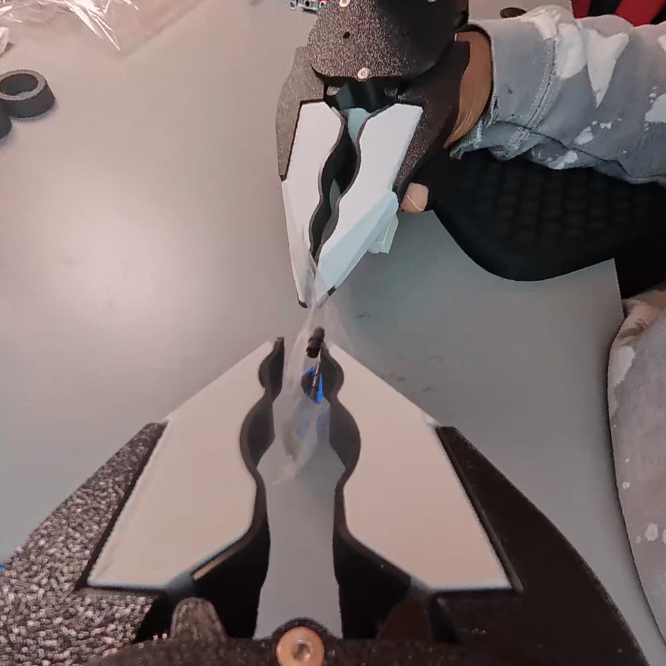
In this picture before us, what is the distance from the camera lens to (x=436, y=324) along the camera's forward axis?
0.928ft

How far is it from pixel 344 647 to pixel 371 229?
183 mm

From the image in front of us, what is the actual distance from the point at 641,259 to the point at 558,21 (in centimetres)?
17.7

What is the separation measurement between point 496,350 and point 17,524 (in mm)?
294

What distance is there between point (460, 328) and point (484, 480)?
0.694 feet

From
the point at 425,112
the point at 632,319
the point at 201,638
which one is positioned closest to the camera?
the point at 201,638

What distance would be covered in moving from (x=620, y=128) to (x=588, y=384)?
0.585ft

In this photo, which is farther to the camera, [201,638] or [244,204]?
[244,204]

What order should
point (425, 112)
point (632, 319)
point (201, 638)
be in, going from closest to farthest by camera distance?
point (201, 638)
point (425, 112)
point (632, 319)

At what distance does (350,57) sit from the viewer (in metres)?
0.224

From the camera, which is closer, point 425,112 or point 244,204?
point 425,112

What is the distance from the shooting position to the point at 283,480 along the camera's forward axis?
0.215m

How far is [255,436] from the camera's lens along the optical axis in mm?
96

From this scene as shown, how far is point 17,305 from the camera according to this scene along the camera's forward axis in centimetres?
25.6

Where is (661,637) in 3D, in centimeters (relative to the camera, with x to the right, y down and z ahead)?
(16.1, 15.1, 19.4)

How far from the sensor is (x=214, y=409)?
97 mm

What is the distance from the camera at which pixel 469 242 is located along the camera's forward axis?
0.313 meters

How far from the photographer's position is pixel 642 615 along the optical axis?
0.199 metres

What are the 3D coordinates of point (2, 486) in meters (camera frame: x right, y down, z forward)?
(-0.175, 0.082, 0.196)

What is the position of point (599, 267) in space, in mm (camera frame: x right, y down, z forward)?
(194, -44, 325)

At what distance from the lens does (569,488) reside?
9.09 inches

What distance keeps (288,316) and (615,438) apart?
0.207 m
